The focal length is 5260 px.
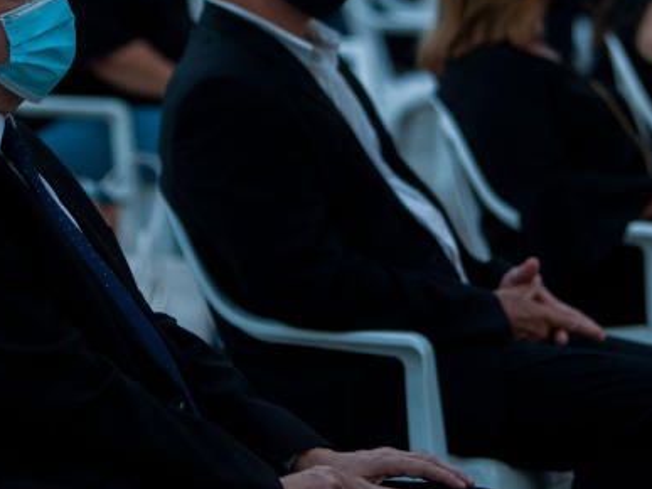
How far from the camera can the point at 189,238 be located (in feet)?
27.6

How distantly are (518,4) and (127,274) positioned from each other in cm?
293

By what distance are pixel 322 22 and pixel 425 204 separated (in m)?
0.86

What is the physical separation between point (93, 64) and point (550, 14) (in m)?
3.22

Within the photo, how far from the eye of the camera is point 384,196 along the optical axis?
28.1 ft

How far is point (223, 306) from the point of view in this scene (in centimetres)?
844

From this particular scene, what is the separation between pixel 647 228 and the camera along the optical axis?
32.8 feet

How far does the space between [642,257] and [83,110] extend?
337cm

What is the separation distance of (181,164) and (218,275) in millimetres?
234

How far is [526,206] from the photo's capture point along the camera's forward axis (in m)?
9.78

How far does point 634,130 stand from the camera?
1066 centimetres

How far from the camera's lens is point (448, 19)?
1004 cm

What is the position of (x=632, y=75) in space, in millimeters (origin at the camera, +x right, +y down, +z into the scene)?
(680, -375, 11659)

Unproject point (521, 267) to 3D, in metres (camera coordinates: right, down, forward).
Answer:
(0.33, 0.04, 8.95)

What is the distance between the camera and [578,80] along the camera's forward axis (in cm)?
1003

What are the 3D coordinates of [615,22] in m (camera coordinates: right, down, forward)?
(0.65, -0.49, 11.71)

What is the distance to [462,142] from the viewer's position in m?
10.0

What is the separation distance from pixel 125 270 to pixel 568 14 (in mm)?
10033
